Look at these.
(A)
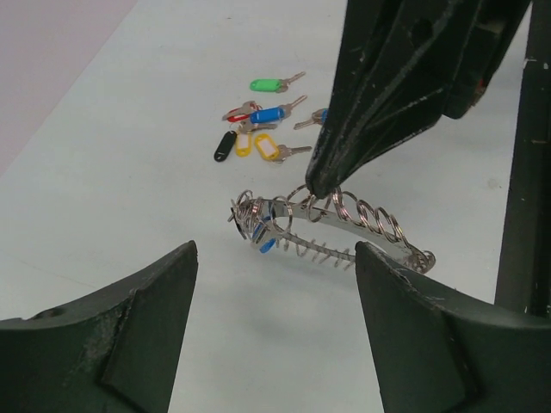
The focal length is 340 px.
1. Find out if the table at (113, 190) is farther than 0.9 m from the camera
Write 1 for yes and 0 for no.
0
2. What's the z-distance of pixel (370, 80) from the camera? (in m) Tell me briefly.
The image puts pixel (370, 80) at a depth of 0.141 m.
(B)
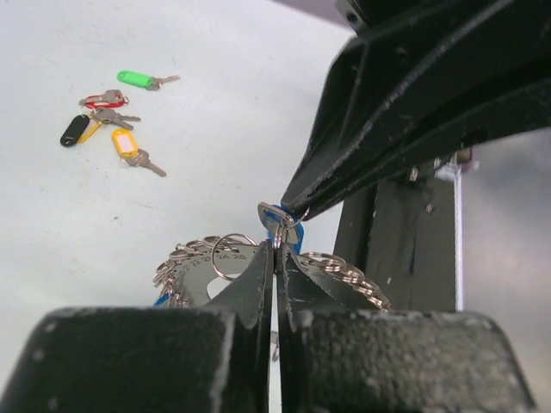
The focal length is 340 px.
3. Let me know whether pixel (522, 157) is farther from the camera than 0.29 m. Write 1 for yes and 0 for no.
1
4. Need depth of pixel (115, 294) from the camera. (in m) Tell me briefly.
The image puts pixel (115, 294) at a depth of 0.332 m.
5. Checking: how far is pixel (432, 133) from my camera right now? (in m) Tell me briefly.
From the lens, pixel (432, 133) is about 0.124 m away.
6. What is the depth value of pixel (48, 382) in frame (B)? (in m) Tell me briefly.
Pixel (48, 382) in frame (B) is at a depth of 0.031 m.
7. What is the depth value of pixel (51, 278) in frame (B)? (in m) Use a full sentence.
The distance between the lens and pixel (51, 278) in frame (B) is 0.327 m.
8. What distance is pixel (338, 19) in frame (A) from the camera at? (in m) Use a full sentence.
Measured from the camera, pixel (338, 19) in frame (A) is 0.536 m away.
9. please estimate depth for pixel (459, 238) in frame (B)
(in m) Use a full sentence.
In camera coordinates, pixel (459, 238) in frame (B) has a depth of 0.457 m.
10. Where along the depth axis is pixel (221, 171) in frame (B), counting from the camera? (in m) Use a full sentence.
The image puts pixel (221, 171) in frame (B) at a depth of 0.430 m.
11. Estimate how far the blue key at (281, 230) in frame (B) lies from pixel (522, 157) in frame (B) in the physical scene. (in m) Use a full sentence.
The actual distance between pixel (522, 157) in frame (B) and the blue key at (281, 230) in frame (B) is close to 0.602 m.
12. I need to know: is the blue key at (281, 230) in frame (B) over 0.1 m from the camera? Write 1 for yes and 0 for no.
1
